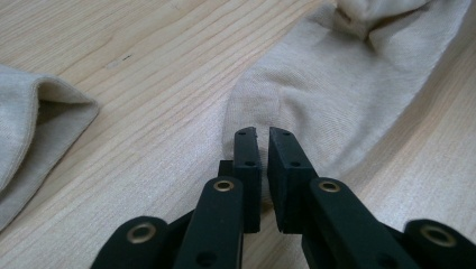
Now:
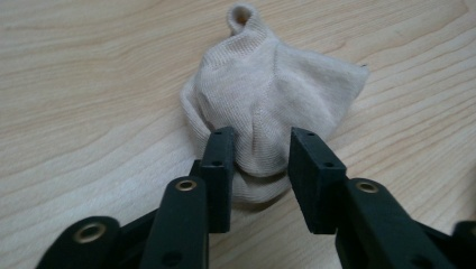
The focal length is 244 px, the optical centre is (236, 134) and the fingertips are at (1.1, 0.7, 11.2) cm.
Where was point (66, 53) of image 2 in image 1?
out of view
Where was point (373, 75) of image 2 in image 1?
[137, 64]
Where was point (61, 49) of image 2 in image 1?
out of view
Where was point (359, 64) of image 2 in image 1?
[124, 56]
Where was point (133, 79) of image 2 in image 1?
out of view
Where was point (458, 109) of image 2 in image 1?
[225, 74]
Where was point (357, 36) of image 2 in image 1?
[129, 24]
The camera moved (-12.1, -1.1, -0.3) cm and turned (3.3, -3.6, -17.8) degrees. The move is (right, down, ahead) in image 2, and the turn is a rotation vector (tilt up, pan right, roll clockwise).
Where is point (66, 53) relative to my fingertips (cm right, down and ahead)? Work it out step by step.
In image 1: out of view, so can't triangulate
Estimated depth ≈ 13.9 cm
Right of the camera = (x − centre x) × depth / focal length = (66 − 236) × 13.9 / 244 = -9.7 cm
Down from the camera = (y − centre y) × depth / focal length = (53 − 134) × 13.9 / 244 = -4.6 cm
Offset = (right, down, depth) − fingertips = (-9.7, -4.6, 13.9) − (1.1, 0.7, 11.2) = (-10.8, -5.3, 2.7) cm
If I closed now, would that point be between the fingertips? no
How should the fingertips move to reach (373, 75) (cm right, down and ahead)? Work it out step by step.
In image 1: (137, 64)
Lens distortion: small
Corrected for the turn = (137, 64) rotated by (-3.3, 3.6, 17.8) degrees = (179, 57)
Disparity in x = 179 − 373 = -194 px
Pixels from centre = 179 − 236 = -57 px
Depth = (focal length × move right − pixels from centre × move ahead) / disparity = (244 × (-12.1) − (-57) × (-0.3)) / (-194) = (-2952.4 − 17.1) / (-194) = -2969.5 / (-194) = 15.3 cm
Right of the camera = (x − centre x) × depth / focal length = (373 − 236) × 15.3 / 244 = 8.6 cm
Down from the camera = (y − centre y) × depth / focal length = (75 − 134) × 15.3 / 244 = -3.7 cm
Offset = (right, down, depth) − fingertips = (8.6, -3.7, 15.3) − (1.1, 0.7, 11.2) = (7.5, -4.4, 4.1) cm
If I closed now, would that point be between the fingertips? no
